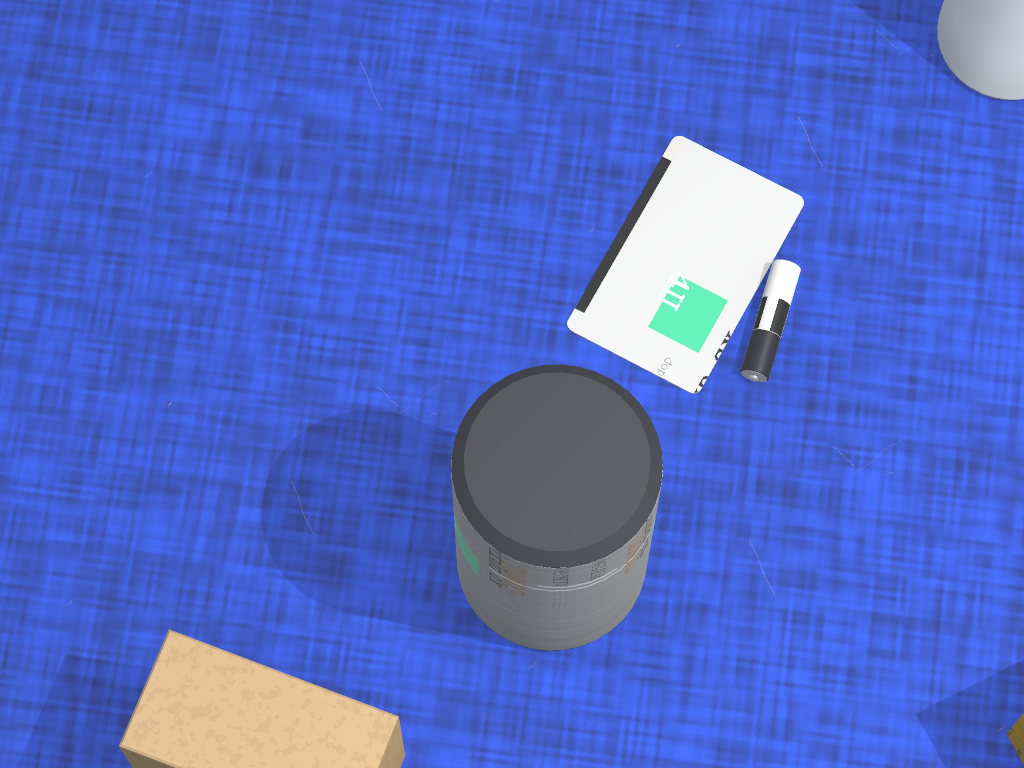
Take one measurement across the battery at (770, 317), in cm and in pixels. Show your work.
Real span: about 4.6 cm
Edges: (752, 380), (788, 261)
Span in pixels = sqrt((788 - 752)^2 + (380 - 261)^2) = 124 px
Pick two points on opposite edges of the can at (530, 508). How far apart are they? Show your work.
Real span: about 6.3 cm
Edges: (454, 513), (657, 501)
Span in pixels = sqrt((657 - 454)^2 + (513 - 501)^2) = 203 px
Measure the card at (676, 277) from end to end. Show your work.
Real span: about 8.5 cm
Edges: (630, 361), (739, 166)
Span in pixels = sqrt((739 - 630)^2 + (361 - 166)^2) = 223 px
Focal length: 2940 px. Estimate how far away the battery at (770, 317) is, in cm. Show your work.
Distance from the camera = focal length * real span / span in pixels = 2940 * 4.6 / 124 = 109.1 cm
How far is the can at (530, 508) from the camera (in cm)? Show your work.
Distance from the camera = focal length * real span / span in pixels = 2940 * 6.3 / 203 = 91.2 cm
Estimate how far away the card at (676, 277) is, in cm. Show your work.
Distance from the camera = focal length * real span / span in pixels = 2940 * 8.5 / 223 = 112.1 cm
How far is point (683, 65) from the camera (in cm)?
108.8
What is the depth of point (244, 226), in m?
1.068
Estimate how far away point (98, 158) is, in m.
1.076
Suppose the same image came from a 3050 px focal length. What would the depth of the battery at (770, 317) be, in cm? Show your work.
Distance from the camera = focal length * real span / span in pixels = 3050 * 4.6 / 124 = 113.1 cm
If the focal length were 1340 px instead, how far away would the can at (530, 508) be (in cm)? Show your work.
Distance from the camera = focal length * real span / span in pixels = 1340 * 6.3 / 203 = 41.6 cm
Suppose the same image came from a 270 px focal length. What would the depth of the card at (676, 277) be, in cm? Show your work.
Distance from the camera = focal length * real span / span in pixels = 270 * 8.5 / 223 = 10.3 cm
